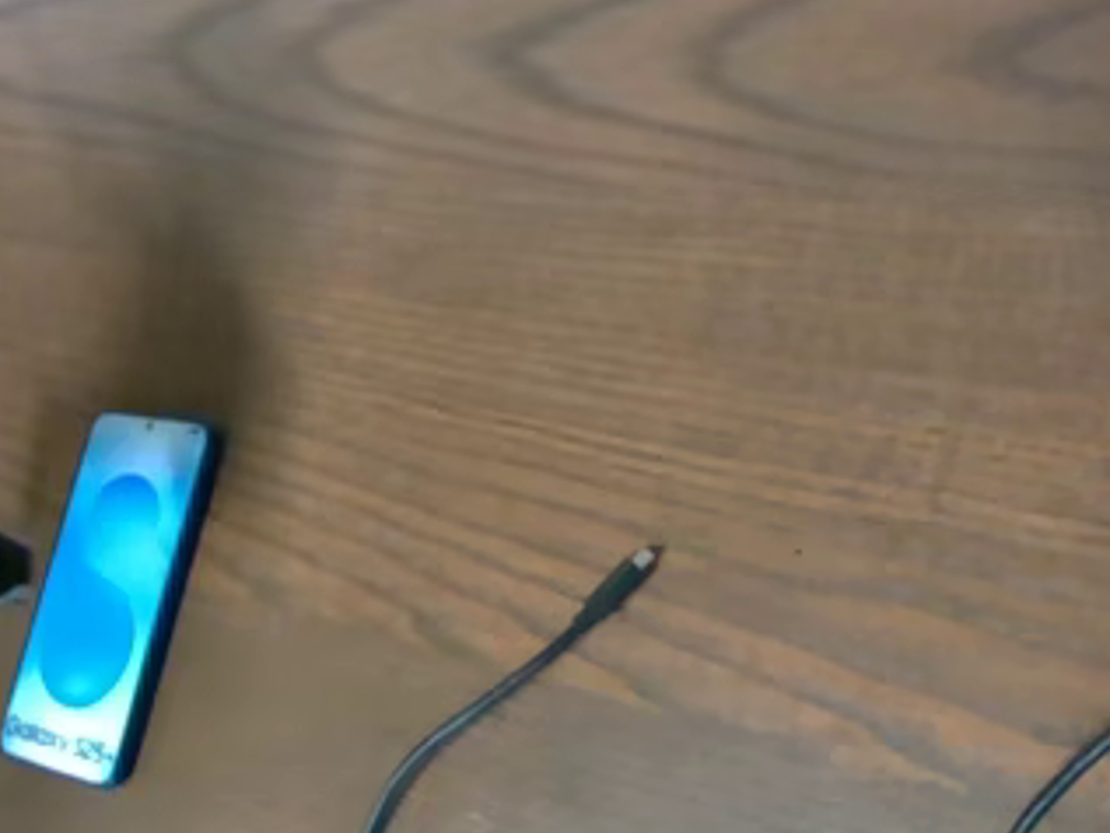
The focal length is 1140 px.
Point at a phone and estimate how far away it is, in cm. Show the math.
Location: (89, 666)
Edge pixels: (59, 770), (163, 421)
Span in the image = √((163 − 59)² + (770 − 421)²) = 364 px
True span ≈ 15.1 cm
Distance from the camera = focal length × true span / span in the image = 1140 × 15.1 / 364 = 47.3 cm
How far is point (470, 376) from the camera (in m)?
0.440
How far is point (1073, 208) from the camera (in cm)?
36.4
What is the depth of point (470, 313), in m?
0.446
